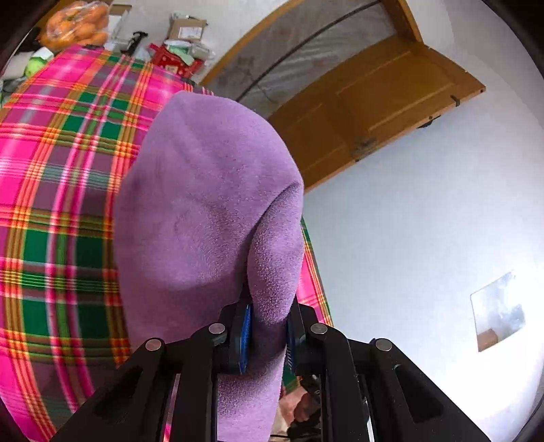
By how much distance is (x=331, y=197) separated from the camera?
1.531 metres

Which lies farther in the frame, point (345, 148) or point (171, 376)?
point (345, 148)

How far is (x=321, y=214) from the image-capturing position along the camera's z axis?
5.177 ft

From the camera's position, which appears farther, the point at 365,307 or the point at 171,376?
the point at 365,307

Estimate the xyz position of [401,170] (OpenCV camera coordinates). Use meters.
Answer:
(0.871, -0.423, 1.165)

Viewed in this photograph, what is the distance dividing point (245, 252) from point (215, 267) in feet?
0.068

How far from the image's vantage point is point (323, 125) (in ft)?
4.445

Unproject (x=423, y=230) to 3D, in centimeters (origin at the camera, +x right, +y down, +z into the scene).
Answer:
(92.1, -2.4, 102.8)

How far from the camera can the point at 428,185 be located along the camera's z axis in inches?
40.15

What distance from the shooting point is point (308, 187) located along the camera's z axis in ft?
4.394

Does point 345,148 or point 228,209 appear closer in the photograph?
point 228,209

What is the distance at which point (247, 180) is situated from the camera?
126 millimetres

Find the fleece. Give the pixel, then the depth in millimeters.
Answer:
(210, 204), 125 millimeters

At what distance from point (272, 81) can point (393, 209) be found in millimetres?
1463

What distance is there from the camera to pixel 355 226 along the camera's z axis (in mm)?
1360

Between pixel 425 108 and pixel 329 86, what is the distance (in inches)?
34.09

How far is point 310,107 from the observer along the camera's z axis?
1.498 metres

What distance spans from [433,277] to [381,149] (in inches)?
36.60
